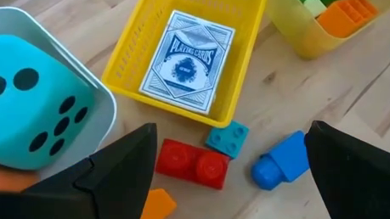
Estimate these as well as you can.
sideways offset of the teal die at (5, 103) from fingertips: Left 14.8 cm.
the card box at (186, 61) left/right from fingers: Left 2.9 cm.
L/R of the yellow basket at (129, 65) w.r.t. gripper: Left.
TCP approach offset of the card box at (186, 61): 15.2 cm.
